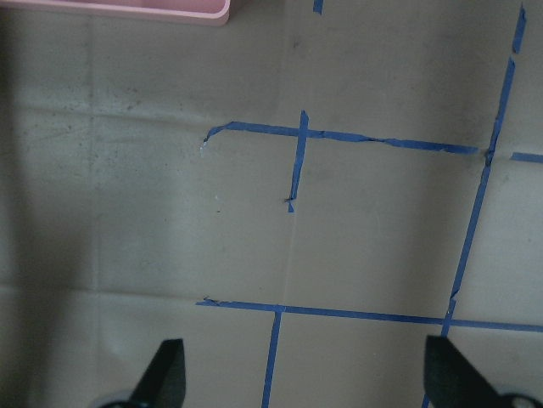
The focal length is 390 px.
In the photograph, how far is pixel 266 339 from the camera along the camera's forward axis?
21.77 inches

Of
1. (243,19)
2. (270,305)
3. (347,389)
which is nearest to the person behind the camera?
(243,19)

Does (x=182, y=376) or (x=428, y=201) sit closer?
(x=182, y=376)

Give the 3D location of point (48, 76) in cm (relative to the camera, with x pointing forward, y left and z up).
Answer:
(45.3, 25.8, 14.7)

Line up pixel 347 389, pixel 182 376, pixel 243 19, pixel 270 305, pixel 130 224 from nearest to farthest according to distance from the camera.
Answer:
pixel 182 376
pixel 243 19
pixel 130 224
pixel 270 305
pixel 347 389

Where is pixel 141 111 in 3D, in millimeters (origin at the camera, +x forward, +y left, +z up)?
(467, 156, 109)

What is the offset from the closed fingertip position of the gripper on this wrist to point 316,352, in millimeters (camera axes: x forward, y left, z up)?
(401, -50, -153)

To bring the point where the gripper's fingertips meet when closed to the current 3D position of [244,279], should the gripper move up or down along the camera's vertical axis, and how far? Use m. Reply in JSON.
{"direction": "down", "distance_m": 0.043}

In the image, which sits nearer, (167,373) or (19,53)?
(167,373)

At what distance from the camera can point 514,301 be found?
0.549 metres

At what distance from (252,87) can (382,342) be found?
0.390 m

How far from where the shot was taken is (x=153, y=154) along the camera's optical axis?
481mm

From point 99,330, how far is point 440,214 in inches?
19.03

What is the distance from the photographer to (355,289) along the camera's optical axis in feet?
1.761

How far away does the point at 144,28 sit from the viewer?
0.443 metres

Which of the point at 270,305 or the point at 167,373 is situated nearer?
the point at 167,373

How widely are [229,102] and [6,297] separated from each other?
395mm

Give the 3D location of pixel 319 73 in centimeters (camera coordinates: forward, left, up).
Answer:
(46.2, -5.4, 15.2)

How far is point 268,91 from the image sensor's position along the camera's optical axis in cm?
46.5

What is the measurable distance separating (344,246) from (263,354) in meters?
0.193

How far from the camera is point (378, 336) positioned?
21.92 inches

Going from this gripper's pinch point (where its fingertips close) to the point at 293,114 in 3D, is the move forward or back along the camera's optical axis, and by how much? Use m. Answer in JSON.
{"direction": "forward", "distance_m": 0.313}

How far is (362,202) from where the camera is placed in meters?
0.505

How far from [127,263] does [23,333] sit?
0.184m

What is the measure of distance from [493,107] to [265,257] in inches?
13.32

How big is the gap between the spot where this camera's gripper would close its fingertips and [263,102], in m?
0.357

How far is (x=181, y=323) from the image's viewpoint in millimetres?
542
